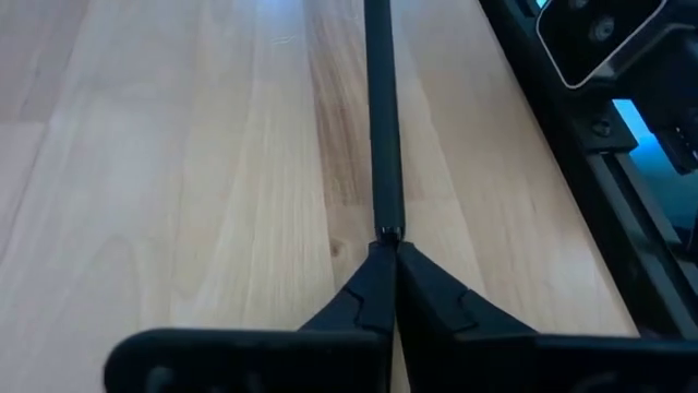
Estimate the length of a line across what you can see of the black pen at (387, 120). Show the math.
True span ≈ 1.0 cm
Edges: (370, 121), (397, 120)
Span in the image = √((397 - 370)² + (121 - 120)²) = 27 px
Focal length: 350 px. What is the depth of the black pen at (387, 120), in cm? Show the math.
Distance = focal length · true span / span in the image = 350 · 1.0 / 27 = 13.0 cm
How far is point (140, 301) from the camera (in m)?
0.103
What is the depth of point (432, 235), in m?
0.122
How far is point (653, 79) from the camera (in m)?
0.119
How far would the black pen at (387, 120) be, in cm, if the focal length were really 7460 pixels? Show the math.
Distance = focal length · true span / span in the image = 7460 · 1.0 / 27 = 276.3 cm
